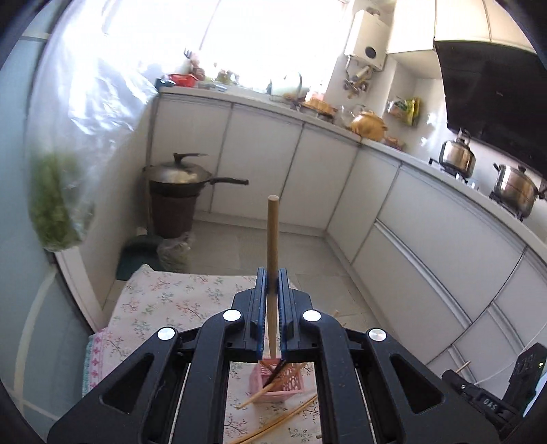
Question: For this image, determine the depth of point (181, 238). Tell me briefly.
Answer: Point (181, 238) appears at a camera distance of 919 mm.

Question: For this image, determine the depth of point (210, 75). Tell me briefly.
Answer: Point (210, 75) appears at a camera distance of 1266 mm.

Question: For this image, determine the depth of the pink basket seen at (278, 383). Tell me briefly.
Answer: The pink basket seen at (278, 383) appears at a camera distance of 299 mm.

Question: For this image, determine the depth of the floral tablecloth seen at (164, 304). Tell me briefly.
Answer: The floral tablecloth seen at (164, 304) appears at a camera distance of 435 mm.

